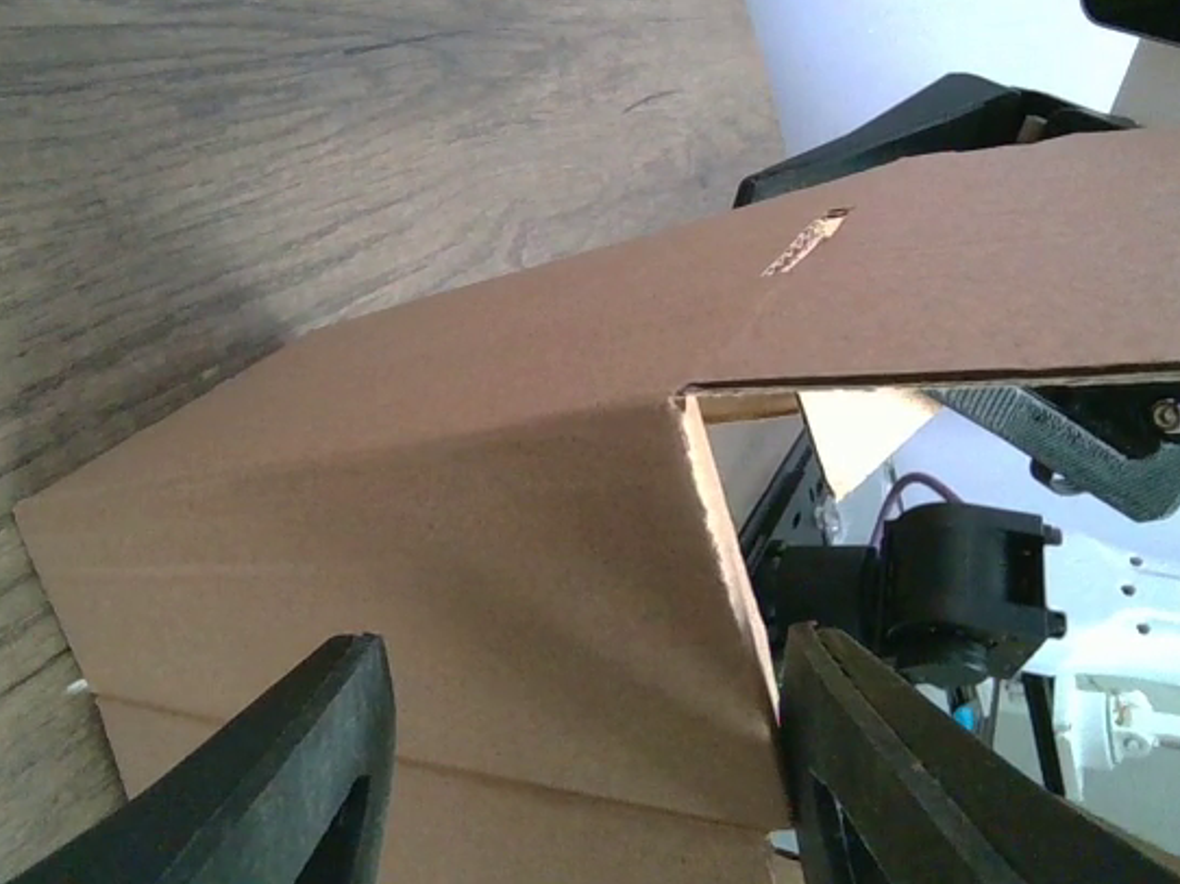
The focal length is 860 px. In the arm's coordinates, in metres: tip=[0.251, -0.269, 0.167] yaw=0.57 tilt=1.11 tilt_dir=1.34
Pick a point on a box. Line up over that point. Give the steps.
Box: at (469, 477)
Where the gripper would land: (586, 681)
Gap right in the image ~ -0.006 m
Gap up in the image ~ 0.023 m
Image right, in the arm's axes = (cos(yaw), sin(yaw)) = (cos(0.57), sin(0.57)) = (0.842, 0.540)
Image up, in the arm's axes = (-sin(yaw), cos(yaw)) = (-0.540, 0.842)
Move = gap right * image right + gap up * image up = -0.006 * (0.842, 0.540) + 0.023 * (-0.540, 0.842) = (-0.017, 0.016) m
Target = tip + move = (0.251, -0.269) + (-0.017, 0.016) = (0.234, -0.253) m
Length of the move = sqrt((-0.017)**2 + 0.016**2) = 0.023 m
Already lined up (within 0.02 m)? 0.023 >= 0.02, so no
